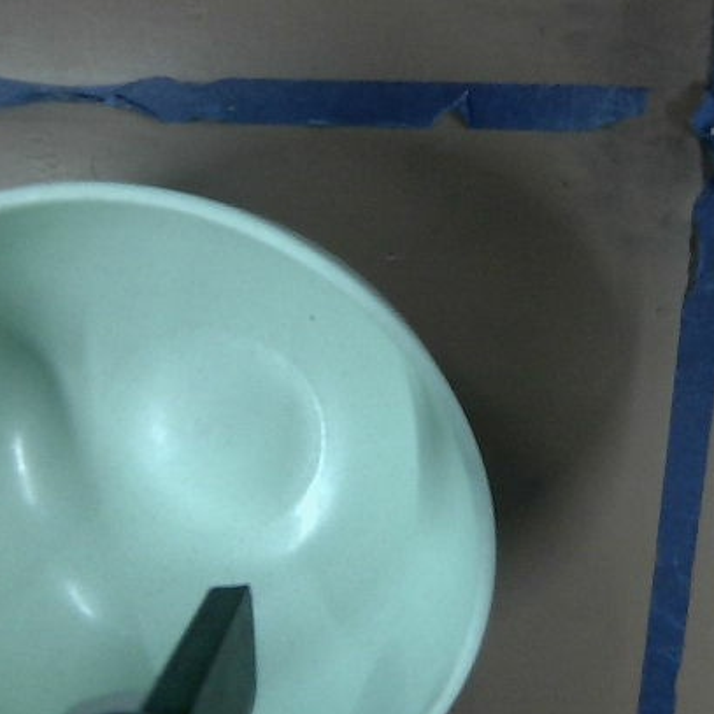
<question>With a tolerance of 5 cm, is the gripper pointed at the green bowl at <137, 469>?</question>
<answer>nope</answer>
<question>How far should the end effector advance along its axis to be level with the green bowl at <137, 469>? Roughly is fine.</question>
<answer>4 cm</answer>
